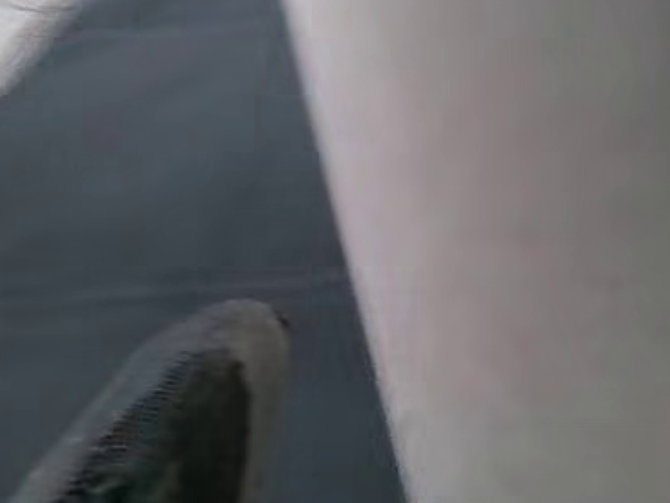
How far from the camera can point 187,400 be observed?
0.072 metres

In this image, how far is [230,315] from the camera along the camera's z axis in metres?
0.110

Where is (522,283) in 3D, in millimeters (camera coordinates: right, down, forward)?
(12, 2, 44)

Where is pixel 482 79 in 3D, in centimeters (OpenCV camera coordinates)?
(0.8, -0.9, 3.8)

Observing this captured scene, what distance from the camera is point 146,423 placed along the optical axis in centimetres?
6.8

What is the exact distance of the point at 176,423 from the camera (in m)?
0.070

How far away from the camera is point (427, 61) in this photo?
4.1cm

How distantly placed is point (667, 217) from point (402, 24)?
1.9 cm

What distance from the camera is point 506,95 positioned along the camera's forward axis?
1.48 inches

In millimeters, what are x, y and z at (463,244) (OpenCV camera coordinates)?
(8, -1, 45)

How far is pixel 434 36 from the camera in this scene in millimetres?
39

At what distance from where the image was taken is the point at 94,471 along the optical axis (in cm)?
6.5

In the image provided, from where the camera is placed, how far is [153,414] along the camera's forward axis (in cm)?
6.9
